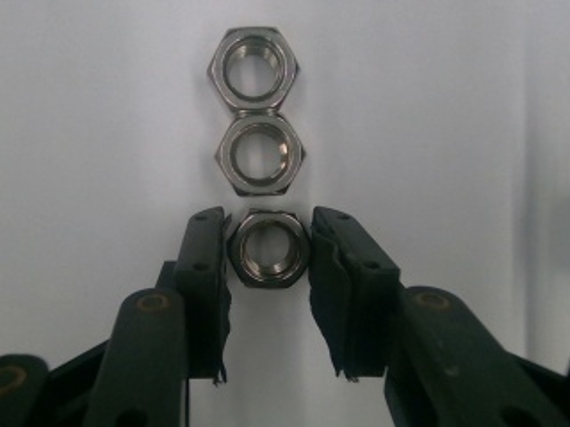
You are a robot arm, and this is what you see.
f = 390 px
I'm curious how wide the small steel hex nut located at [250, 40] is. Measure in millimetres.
22 mm.

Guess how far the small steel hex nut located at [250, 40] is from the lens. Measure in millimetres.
97 mm.

